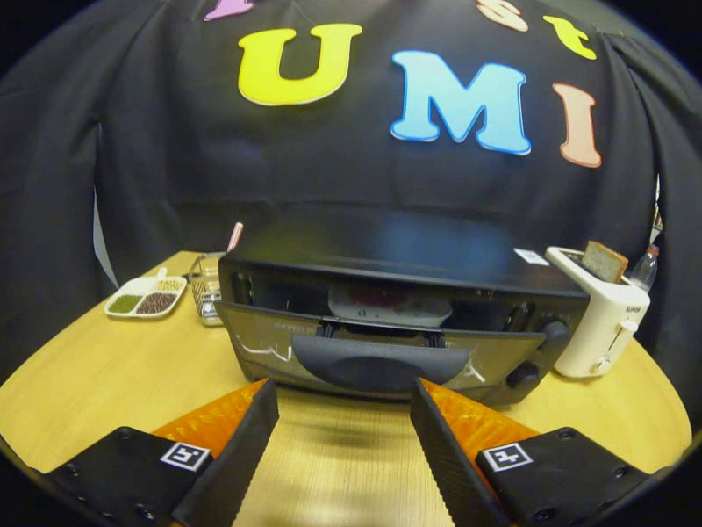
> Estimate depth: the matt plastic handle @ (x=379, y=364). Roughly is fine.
around 0.15 m
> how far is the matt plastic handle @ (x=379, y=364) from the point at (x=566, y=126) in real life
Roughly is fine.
around 0.86 m
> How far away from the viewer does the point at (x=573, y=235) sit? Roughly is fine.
around 0.64 m
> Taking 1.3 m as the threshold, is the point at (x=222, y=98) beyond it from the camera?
no
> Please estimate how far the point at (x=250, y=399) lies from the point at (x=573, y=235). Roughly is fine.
around 0.90 m
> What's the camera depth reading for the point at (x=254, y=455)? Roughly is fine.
around 0.09 m
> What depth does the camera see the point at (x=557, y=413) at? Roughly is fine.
around 0.21 m
